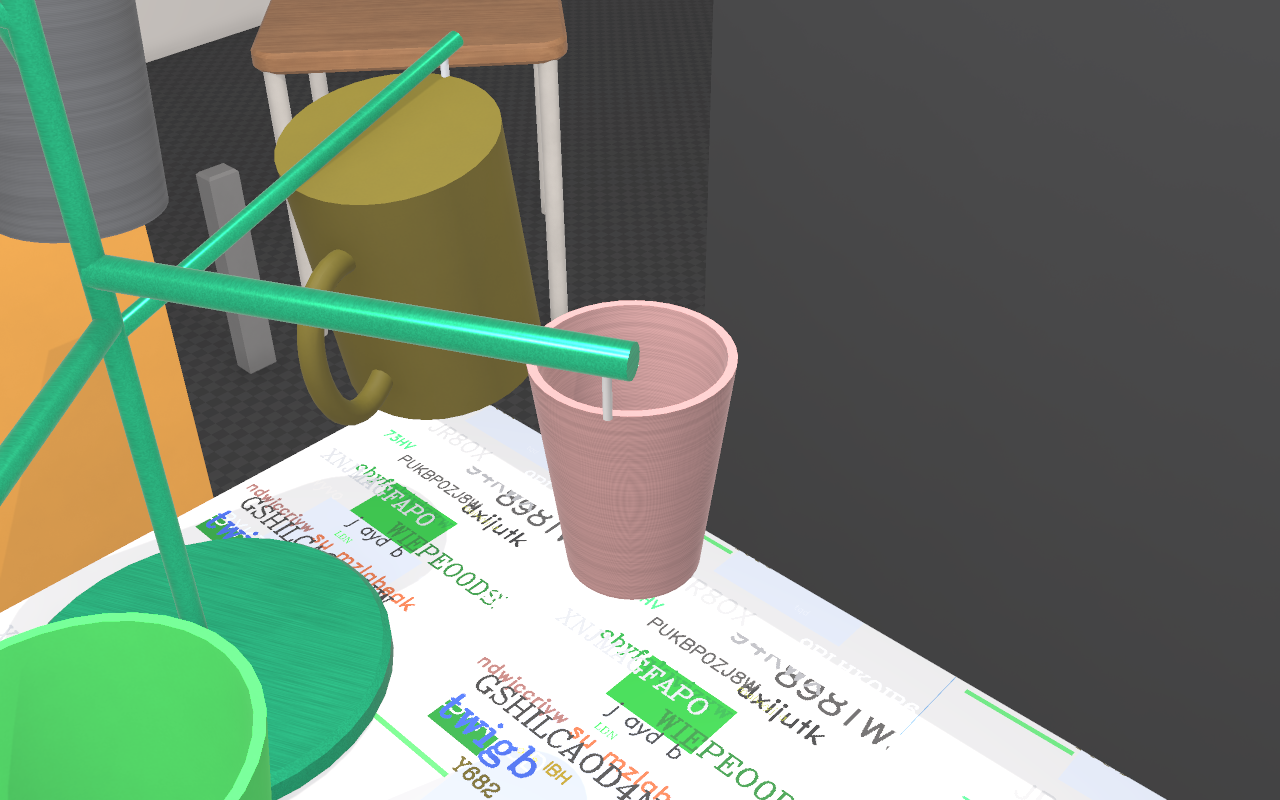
> Estimate the camera's range to the cup seen at (637,458). Use cm.
38.8 centimeters
> How much distance separates the camera from the surface at (334,370), in cm?
196.2 centimeters
> Estimate the extra distance from the camera to the surface at (224,339) compared with the surface at (433,296). Use cm.
154.6 centimeters
> Hey, which is nearer the camera, the surface at (645,565) or the surface at (383,654)?
the surface at (645,565)
> The surface at (330,652) or the surface at (648,382), farther from camera?
the surface at (330,652)
> Please report the distance between the lens and the mug seen at (411,243). Use cm.
46.9 centimeters
> What's the 3D distance the mug seen at (411,243) to the surface at (433,296), in cm?
2.6 centimeters
